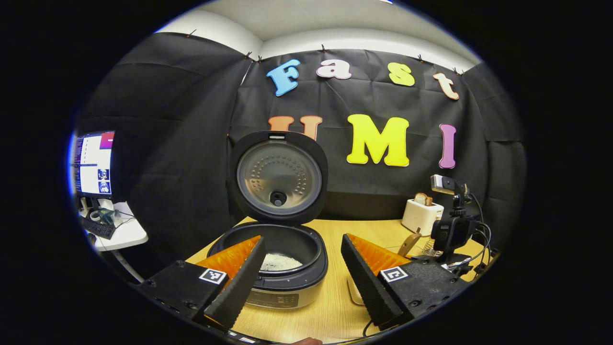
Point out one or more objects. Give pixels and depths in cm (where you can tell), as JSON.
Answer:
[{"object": "monitor", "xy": [93, 163]}, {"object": "rice cooker", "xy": [287, 282], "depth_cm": 14.9}]

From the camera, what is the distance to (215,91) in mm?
704

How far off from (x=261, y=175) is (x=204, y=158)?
642mm

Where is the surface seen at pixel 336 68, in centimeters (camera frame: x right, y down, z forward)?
(19.4, -74.3, 71.6)

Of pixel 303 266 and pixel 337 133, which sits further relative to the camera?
pixel 337 133

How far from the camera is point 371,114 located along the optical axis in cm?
67.6

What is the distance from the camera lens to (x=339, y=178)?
737 millimetres

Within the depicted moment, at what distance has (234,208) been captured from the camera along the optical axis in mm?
843

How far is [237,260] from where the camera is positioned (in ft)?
0.293

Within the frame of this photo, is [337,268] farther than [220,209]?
No

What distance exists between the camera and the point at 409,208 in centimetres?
60.9

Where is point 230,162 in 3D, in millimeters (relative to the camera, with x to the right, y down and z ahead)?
(-158, -29, 293)

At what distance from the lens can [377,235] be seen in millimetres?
553

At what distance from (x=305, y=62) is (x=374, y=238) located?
1.223 metres

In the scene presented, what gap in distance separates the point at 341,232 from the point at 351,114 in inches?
25.48

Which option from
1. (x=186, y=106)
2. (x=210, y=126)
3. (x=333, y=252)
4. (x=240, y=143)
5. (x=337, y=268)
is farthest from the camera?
(x=210, y=126)

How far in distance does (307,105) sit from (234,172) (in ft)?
2.157

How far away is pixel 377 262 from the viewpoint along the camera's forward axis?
0.266ft
